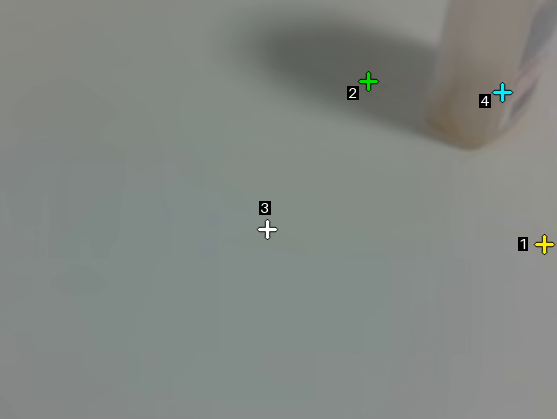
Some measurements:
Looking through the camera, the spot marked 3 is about 386 millimetres away.
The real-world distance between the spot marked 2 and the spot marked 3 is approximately 108 millimetres.
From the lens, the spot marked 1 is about 382 millimetres away.
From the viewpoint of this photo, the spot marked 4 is 402 millimetres away.
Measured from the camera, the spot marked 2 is 451 millimetres away.
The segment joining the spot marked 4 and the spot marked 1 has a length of 69 millimetres.
